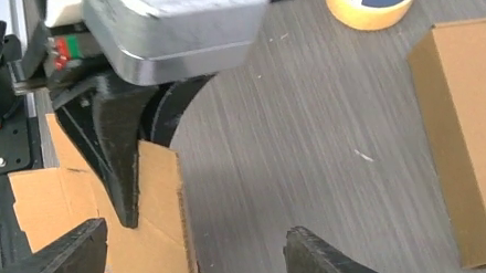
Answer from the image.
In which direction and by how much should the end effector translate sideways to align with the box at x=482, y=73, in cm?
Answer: 29.3 centimetres right.
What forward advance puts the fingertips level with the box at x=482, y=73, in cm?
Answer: About 29.0 centimetres.
